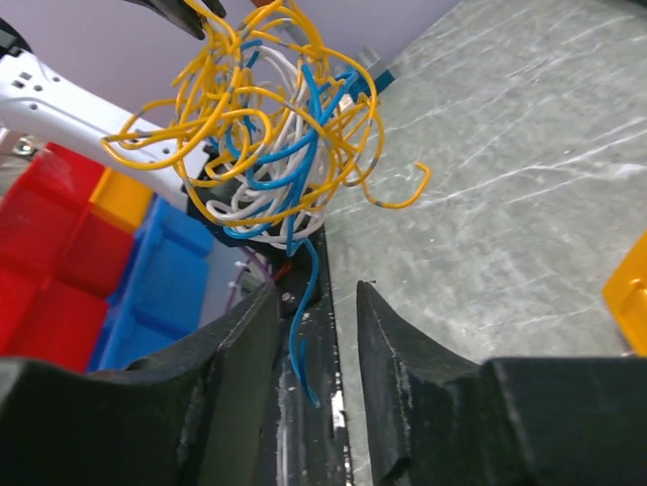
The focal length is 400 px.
How far away does the point at (x=66, y=60) sit from the point where this was shot (inches)? Just the number. -> 22.5
Please estimate how far the point at (x=76, y=278) lies from the point at (x=473, y=148). Answer in inches. Just the number. -> 18.9
From the camera's point of view, is the point at (x=207, y=194) or the point at (x=485, y=20) farther away? -> point at (x=485, y=20)
Can you estimate how far the point at (x=207, y=194) is from the point at (x=583, y=132) (inches)? Just the number. -> 12.9
Of the two, the point at (x=473, y=148) and the point at (x=583, y=132), which one is farther back? -> point at (x=473, y=148)
Compare the point at (x=76, y=278) with the point at (x=517, y=54): which one is closer to the camera? -> point at (x=517, y=54)
